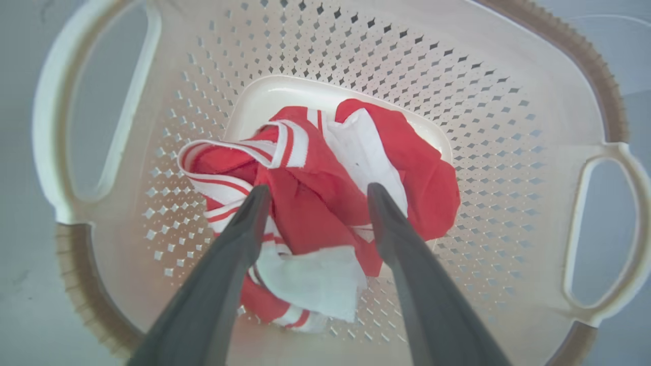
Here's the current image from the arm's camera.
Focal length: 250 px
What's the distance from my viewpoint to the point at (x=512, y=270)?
7.7 in.

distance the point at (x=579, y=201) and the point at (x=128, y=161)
11.4 in.

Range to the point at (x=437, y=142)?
11.4 in.

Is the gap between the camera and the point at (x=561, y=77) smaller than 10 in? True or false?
True.

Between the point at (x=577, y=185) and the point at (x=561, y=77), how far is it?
3.1 in.

